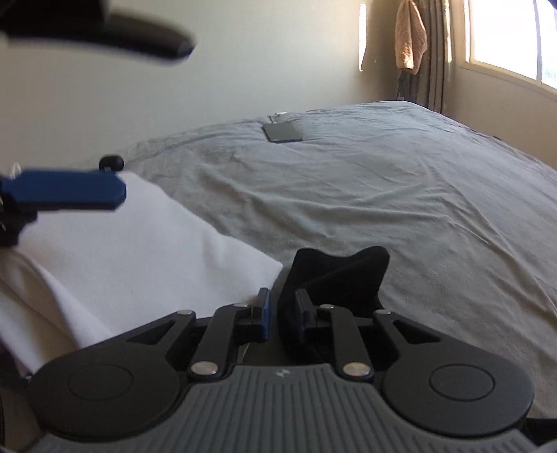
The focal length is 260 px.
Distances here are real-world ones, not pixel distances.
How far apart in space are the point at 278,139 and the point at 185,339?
22.54 inches

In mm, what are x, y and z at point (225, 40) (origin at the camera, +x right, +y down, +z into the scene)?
(-294, -1028, 1096)

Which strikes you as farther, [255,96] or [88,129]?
[255,96]

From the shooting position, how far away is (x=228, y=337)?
0.07 metres

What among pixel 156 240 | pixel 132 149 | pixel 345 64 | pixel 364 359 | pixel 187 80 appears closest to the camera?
pixel 364 359

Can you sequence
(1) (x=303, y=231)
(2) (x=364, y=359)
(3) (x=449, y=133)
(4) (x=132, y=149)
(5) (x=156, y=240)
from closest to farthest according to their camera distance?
(2) (x=364, y=359) < (5) (x=156, y=240) < (1) (x=303, y=231) < (4) (x=132, y=149) < (3) (x=449, y=133)

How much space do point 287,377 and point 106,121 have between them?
136.4 centimetres

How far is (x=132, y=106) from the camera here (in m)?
1.01

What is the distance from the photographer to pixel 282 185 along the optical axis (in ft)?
1.26

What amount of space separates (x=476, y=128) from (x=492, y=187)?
184.3 cm

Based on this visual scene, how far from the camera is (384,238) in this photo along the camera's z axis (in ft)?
0.91

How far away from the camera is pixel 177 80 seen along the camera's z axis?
1076mm

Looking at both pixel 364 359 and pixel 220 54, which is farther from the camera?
pixel 220 54

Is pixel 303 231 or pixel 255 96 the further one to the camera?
pixel 255 96

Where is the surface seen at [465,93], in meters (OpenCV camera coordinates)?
(1.561, -1.170, 1.532)

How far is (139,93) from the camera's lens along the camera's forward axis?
0.99m

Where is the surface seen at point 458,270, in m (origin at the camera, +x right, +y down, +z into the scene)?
(0.192, 0.042, 0.229)

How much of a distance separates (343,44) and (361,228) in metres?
1.88

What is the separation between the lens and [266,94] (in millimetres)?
1408

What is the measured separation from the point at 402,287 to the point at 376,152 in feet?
1.29

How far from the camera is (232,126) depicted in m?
0.68

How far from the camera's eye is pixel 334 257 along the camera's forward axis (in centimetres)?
20.9

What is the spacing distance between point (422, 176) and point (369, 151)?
0.469 feet
